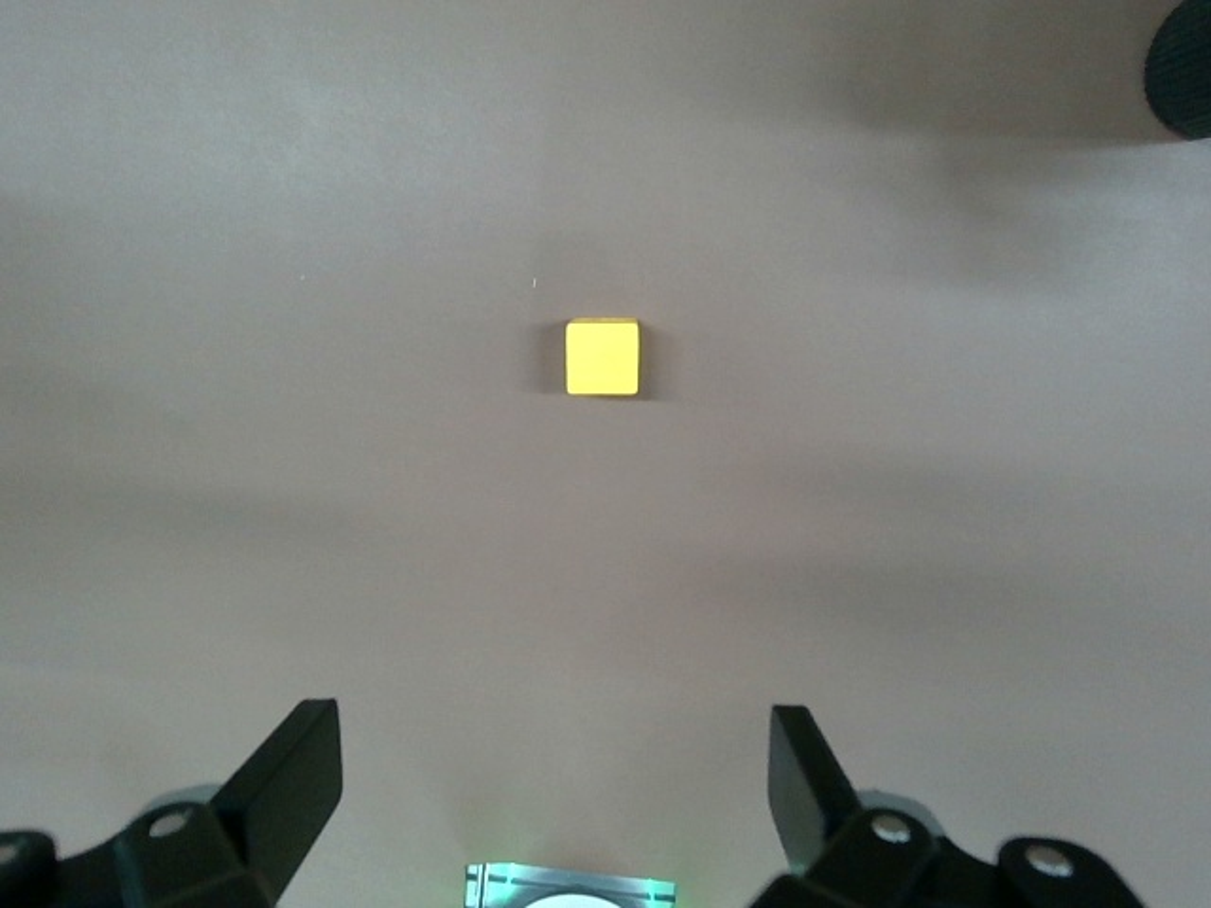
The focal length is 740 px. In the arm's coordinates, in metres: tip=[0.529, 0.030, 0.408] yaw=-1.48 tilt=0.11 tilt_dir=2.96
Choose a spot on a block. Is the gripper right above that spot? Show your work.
Block: at (602, 345)
Spot straight below the gripper: (607, 415)
Offset right in the image: about -0.002 m
Offset up in the image: about 0.057 m
Image right, in the arm's axes = (cos(yaw), sin(yaw)) = (cos(-1.48), sin(-1.48)) = (0.091, -0.996)
Image up, in the arm's axes = (-sin(yaw), cos(yaw)) = (0.996, 0.091)
Move = offset right * image right + offset up * image up = -0.002 * (0.091, -0.996) + 0.057 * (0.996, 0.091) = (0.057, 0.007) m
New position = tip + move = (0.529, 0.030) + (0.057, 0.007) = (0.586, 0.037) m
Length of the move = sqrt(0.057^2 + 0.007^2) = 0.057 m
Lined up (within 0.02 m)? 0.057 >= 0.02, so no
